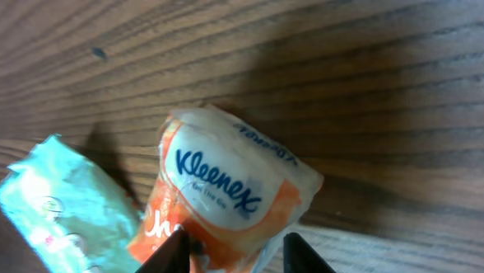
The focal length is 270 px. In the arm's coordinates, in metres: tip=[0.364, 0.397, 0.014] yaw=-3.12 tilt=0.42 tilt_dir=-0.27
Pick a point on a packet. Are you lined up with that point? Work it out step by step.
Packet: pixel (69, 210)
Spot straight below the gripper: (243, 245)
Error right in the image ≈ -0.078 m
Error up in the image ≈ 0.001 m
Image right, in the arm's axes = (cos(yaw), sin(yaw)) = (cos(-3.12), sin(-3.12)) = (-1.000, -0.022)
Image up, in the arm's axes = (-sin(yaw), cos(yaw)) = (0.022, -1.000)
Move = error right * image right + error up * image up = -0.078 * (-1.000, -0.022) + 0.001 * (0.022, -1.000) = (0.078, 0.001) m
Target = tip + move = (0.364, 0.397) + (0.078, 0.001) = (0.442, 0.398) m
Distance to move = sqrt(0.078^2 + 0.001^2) = 0.078 m
Lined up (within 0.02 m)? 0.078 >= 0.02, so no
